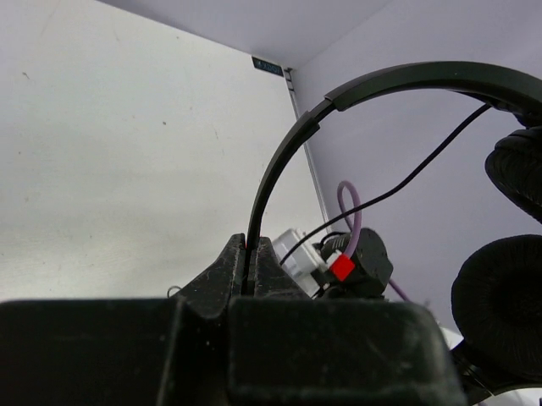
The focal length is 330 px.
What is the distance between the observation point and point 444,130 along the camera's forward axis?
2.268 ft

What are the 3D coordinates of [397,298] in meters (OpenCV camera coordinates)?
(0.317, 0.219, 0.789)

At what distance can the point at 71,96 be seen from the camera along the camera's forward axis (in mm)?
492

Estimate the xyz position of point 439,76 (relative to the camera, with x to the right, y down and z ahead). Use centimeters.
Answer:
(5.4, -4.0, 10.1)

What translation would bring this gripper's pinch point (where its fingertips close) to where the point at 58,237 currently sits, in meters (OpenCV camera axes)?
(-0.265, 0.024, 0.283)

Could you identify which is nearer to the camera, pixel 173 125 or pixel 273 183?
pixel 273 183

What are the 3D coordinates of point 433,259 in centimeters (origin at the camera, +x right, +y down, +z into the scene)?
(37.1, 11.7, 72.6)

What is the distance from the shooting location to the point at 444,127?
0.69 m

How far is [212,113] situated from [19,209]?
38.2cm

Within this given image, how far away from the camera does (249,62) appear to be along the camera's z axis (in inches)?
31.46

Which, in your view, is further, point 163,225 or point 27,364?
point 163,225

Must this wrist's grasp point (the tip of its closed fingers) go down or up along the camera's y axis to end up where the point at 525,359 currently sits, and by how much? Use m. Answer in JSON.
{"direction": "down", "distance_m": 0.050}

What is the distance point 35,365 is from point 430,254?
80.5 cm

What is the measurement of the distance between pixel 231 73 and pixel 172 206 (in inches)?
14.31

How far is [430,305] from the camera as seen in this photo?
2.419 ft

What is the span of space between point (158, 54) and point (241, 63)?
0.22 meters

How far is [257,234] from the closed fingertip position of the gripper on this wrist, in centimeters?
2.1

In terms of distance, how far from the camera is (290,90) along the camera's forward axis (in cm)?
91.5

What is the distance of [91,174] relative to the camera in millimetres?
481

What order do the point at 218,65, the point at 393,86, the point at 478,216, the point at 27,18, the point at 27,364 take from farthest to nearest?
the point at 218,65, the point at 478,216, the point at 27,18, the point at 393,86, the point at 27,364

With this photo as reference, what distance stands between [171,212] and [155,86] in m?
0.24

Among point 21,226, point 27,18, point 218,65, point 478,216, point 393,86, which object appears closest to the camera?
point 393,86

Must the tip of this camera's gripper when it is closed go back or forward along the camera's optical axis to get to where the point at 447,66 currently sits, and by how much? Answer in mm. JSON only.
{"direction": "back", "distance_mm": 49}

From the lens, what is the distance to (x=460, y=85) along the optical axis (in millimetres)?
103

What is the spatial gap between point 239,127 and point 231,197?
16.7 cm

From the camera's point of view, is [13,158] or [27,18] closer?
[13,158]

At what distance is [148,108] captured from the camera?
0.58 metres
